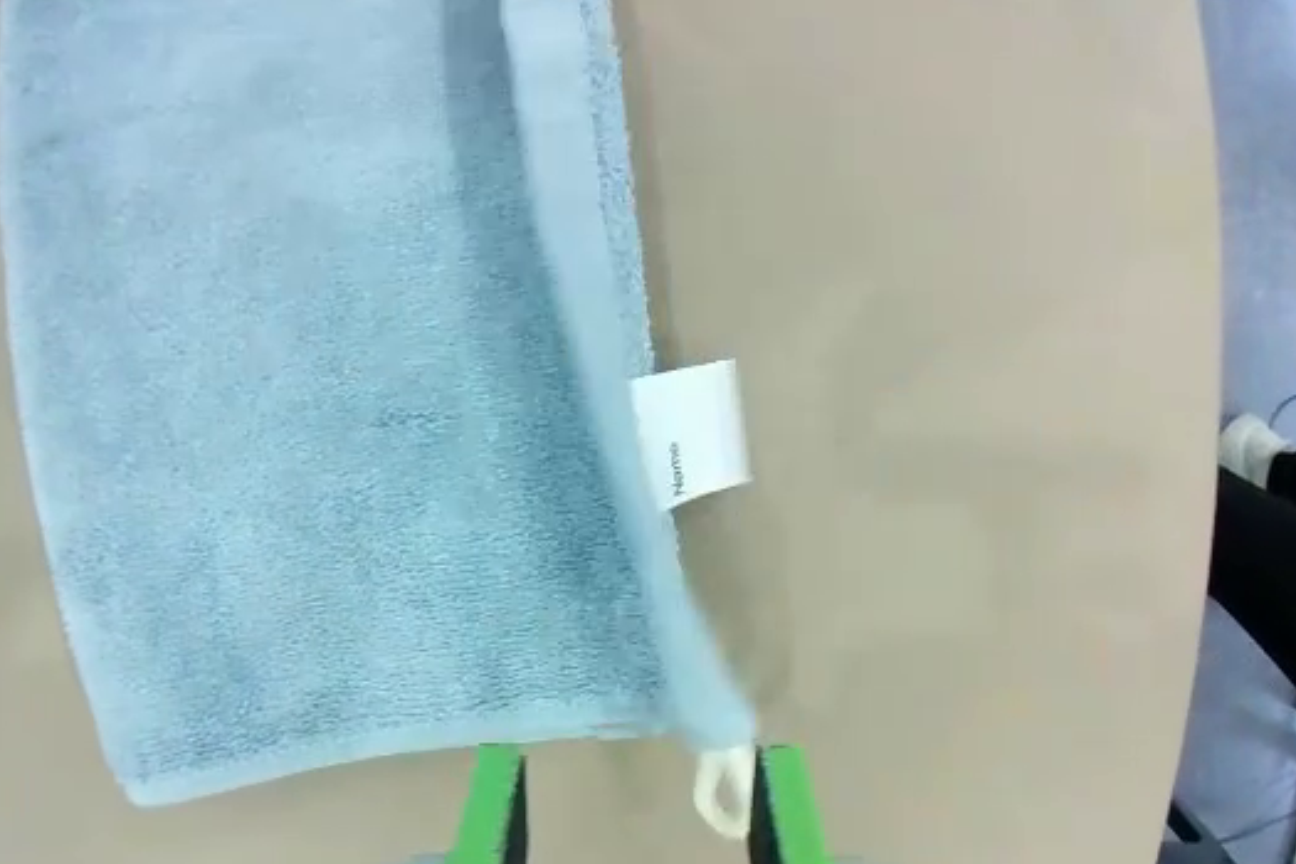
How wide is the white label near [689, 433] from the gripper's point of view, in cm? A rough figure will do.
approx. 3 centimetres
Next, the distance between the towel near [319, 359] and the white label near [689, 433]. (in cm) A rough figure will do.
approx. 9 centimetres
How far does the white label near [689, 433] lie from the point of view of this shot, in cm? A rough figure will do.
approx. 22 centimetres
